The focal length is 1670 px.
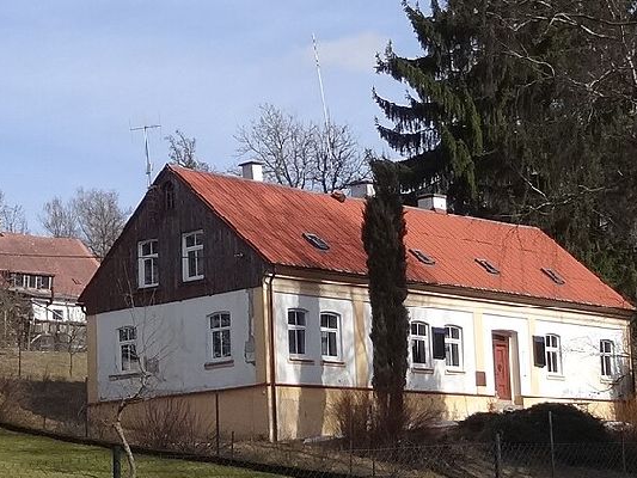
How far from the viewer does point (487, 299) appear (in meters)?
36.4

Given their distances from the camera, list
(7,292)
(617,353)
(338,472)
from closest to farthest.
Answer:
(338,472)
(617,353)
(7,292)

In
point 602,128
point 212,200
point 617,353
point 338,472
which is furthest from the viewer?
point 617,353

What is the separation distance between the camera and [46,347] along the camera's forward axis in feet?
159

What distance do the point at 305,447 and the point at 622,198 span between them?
34.5 ft

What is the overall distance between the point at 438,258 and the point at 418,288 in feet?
7.70

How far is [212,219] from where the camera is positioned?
32984 mm

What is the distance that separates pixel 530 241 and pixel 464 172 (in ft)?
19.6

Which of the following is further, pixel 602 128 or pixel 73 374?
pixel 73 374

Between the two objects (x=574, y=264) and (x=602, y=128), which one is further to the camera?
(x=574, y=264)

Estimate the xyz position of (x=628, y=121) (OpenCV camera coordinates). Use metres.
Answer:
(3.60, -1.37, 19.52)

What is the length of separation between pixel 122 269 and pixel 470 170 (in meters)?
12.5

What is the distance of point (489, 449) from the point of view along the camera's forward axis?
2715 cm

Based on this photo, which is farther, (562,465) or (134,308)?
(134,308)

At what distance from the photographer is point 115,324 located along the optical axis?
34.8m

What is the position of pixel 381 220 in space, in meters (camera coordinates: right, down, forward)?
(1.16, -0.34, 30.73)

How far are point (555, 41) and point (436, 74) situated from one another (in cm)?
2390

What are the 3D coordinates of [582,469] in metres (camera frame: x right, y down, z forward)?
(4.24, 3.70, 26.95)

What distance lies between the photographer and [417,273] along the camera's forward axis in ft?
114

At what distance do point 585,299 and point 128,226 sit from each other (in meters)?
11.4

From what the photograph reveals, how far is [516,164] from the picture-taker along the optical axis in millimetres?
35858

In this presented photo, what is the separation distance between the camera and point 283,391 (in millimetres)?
31494

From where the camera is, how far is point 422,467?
2557cm
